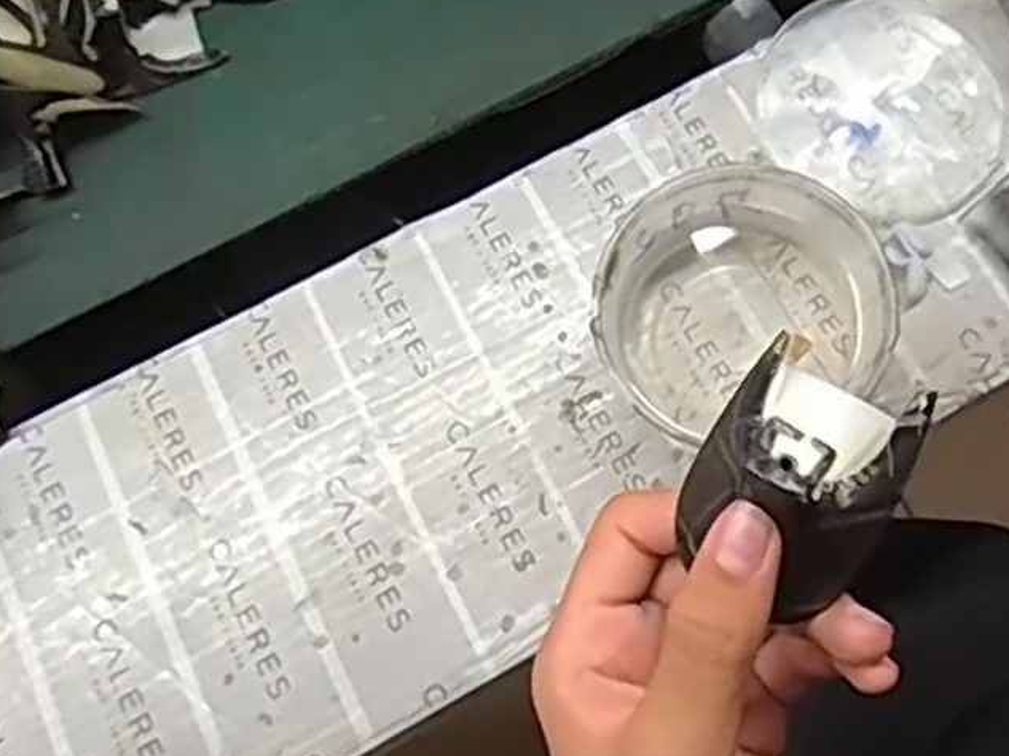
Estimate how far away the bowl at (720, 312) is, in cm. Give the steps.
Edges: (593, 306), (902, 306)
Real span ≈ 12.8 cm
Span in the image = 902 - 593 = 309 px
Focal length ≈ 1080 px
Depth = focal length × real span / span in the image = 1080 × 12.8 / 309 = 44.7 cm
